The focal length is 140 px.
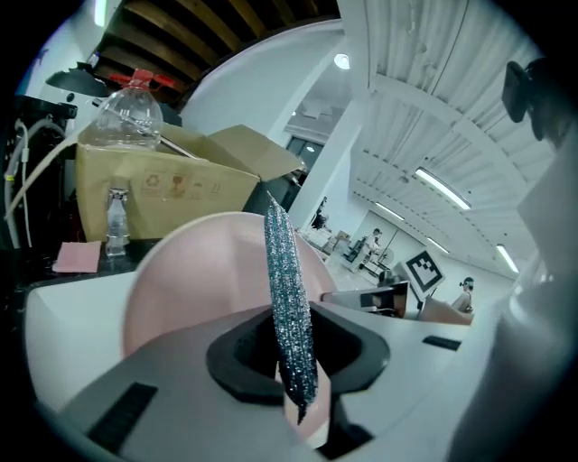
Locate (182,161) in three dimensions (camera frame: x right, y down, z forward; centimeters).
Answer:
(-26.3, -17.4, 25.6)

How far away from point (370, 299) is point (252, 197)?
102.3 cm

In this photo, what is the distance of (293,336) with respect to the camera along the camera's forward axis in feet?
0.226

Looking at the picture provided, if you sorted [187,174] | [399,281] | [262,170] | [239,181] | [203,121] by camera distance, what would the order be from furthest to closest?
1. [203,121]
2. [262,170]
3. [239,181]
4. [187,174]
5. [399,281]

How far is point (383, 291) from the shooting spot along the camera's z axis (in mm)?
163

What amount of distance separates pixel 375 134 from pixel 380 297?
286.5cm

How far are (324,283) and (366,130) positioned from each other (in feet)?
9.158

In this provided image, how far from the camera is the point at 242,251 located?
15.0 centimetres

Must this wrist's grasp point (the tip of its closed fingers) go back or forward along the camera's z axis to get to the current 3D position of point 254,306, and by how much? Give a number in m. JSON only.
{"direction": "forward", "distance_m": 0.027}

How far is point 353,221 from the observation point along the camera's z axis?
5.026 meters

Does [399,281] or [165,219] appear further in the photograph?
[165,219]

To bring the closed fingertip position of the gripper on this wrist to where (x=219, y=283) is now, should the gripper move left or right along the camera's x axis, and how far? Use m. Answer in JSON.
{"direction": "left", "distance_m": 0.077}

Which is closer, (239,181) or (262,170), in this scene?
(239,181)

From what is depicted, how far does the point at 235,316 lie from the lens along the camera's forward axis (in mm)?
76

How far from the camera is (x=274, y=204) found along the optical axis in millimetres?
101

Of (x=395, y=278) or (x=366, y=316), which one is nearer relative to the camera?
(x=366, y=316)

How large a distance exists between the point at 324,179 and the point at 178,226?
140.9cm

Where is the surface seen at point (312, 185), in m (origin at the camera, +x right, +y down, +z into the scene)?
(0.231, -0.543, 1.469)

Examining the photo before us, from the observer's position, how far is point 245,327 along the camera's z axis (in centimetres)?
6.4

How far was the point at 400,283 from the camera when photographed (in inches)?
6.03

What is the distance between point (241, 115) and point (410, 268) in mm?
1221

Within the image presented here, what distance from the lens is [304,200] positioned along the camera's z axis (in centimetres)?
150.8

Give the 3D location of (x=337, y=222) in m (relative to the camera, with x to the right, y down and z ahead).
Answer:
(1.831, -0.449, 5.262)

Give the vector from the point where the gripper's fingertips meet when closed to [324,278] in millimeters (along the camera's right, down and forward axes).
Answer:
(46, 20, 103)

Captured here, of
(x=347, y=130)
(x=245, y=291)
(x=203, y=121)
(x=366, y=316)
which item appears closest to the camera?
(x=366, y=316)

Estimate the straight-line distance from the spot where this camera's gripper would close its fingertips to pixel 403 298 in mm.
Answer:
160

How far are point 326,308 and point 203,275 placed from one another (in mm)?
105
